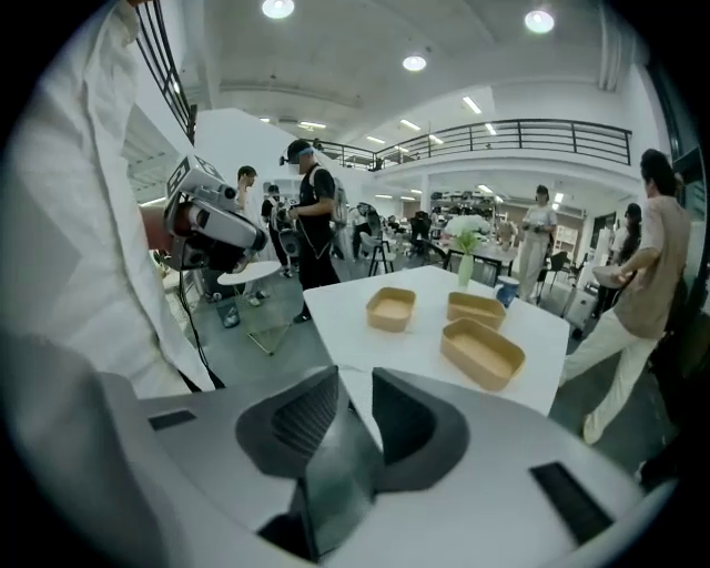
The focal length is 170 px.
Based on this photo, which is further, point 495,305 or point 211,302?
point 211,302

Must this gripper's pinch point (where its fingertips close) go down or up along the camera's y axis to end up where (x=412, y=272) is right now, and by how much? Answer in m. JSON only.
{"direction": "up", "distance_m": 0.099}

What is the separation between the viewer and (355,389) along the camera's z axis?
251mm

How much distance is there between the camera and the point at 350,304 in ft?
1.700

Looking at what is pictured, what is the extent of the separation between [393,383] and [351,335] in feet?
1.016

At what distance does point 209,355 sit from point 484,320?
1.909 metres

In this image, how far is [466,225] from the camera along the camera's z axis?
1.700 feet

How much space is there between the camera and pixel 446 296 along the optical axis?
551mm

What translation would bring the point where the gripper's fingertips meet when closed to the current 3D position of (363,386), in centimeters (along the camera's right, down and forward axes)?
(1.8, 12.5, 15.0)

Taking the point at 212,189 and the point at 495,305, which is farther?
the point at 495,305

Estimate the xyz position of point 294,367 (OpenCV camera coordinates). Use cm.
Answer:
(-46.8, 64.4, 112.8)

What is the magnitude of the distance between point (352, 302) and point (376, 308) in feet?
0.286

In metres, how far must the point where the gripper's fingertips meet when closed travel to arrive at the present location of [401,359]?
0.246

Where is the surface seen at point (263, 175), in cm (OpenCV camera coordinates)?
(-189.6, -215.0, 279.3)

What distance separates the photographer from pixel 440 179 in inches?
154.57

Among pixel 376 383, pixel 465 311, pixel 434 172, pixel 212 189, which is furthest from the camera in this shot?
pixel 434 172

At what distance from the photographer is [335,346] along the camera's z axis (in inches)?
13.74

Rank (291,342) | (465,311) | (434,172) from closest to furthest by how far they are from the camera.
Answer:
(465,311) < (291,342) < (434,172)

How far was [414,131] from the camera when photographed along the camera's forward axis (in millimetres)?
3728

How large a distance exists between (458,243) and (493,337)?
399mm

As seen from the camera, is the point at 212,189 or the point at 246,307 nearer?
the point at 212,189

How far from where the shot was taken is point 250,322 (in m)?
1.626

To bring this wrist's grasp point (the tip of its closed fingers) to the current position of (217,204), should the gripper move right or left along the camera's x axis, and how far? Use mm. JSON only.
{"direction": "left", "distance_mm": 178}

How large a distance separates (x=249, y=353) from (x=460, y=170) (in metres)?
5.138

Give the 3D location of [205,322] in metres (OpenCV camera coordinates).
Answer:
(-1.814, 0.486, 1.571)

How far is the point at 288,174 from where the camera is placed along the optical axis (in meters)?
3.065

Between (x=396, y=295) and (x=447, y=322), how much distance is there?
0.175m
